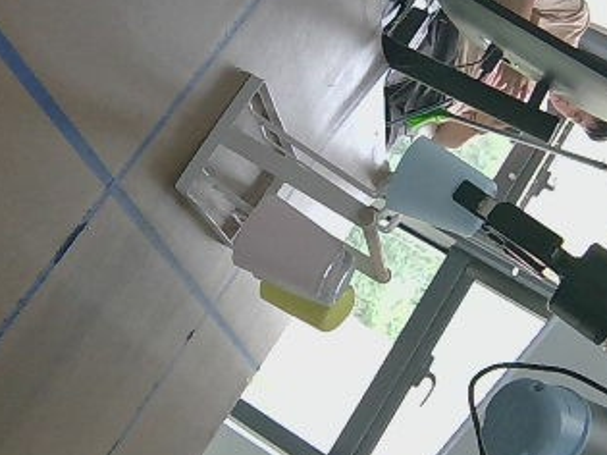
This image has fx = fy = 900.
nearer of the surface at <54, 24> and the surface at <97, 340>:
the surface at <54, 24>
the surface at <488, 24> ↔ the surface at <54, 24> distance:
70.5 centimeters
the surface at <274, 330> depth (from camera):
142.1 centimeters
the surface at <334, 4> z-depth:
92.8 centimeters
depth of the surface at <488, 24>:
112.1 centimeters
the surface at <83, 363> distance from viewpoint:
85.0 centimeters
